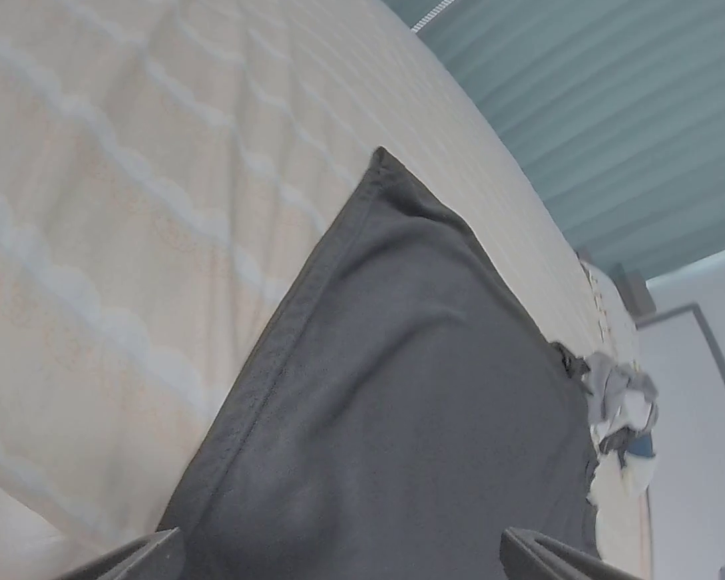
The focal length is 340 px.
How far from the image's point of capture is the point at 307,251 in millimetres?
226

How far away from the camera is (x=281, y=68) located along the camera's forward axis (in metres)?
0.314

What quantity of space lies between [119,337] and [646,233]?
219.8cm

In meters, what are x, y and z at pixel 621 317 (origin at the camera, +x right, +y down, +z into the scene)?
(1.005, 0.062, 1.175)

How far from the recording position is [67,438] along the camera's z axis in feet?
0.315

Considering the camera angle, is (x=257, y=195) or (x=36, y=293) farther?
(x=257, y=195)

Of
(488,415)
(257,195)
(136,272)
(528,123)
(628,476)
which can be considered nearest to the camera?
(136,272)

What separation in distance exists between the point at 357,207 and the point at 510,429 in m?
0.252

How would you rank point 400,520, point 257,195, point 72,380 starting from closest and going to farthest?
point 72,380 → point 400,520 → point 257,195

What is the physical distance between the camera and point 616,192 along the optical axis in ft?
4.986

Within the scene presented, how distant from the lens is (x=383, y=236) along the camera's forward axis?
0.280 m

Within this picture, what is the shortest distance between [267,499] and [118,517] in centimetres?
6.6

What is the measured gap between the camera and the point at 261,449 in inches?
5.49

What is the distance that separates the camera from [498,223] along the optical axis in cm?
61.3

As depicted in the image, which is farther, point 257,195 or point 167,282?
point 257,195

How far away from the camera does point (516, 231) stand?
27.35 inches

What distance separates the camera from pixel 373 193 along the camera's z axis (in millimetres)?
305

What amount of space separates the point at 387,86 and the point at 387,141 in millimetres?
188

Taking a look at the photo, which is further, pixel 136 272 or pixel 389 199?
pixel 389 199

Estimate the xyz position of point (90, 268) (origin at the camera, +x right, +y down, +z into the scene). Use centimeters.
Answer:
(-11.7, -1.5, 12.6)

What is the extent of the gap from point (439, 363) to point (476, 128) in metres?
0.888

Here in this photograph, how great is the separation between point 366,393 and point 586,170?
1.824 metres

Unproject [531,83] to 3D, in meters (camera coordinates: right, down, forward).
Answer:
(0.733, -0.929, 1.375)
